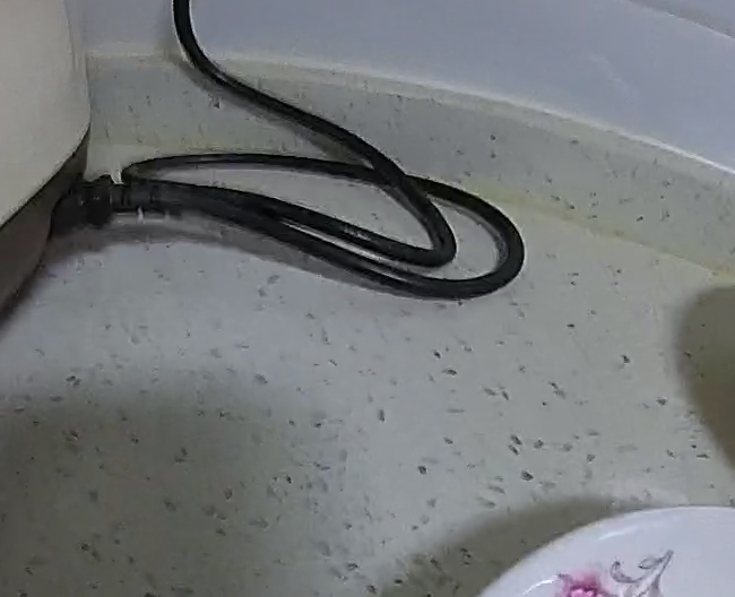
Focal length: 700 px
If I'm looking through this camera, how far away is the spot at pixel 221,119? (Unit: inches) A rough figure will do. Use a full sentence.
The distance from the camera to the spot at pixel 221,119 comes out to 11 inches.
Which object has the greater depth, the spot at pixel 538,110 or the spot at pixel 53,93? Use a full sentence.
Of the spot at pixel 538,110 and the spot at pixel 53,93, the camera is farther from the spot at pixel 538,110.
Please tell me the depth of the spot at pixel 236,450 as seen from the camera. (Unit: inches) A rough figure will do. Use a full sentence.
The distance between the lens and the spot at pixel 236,450 is 6 inches.
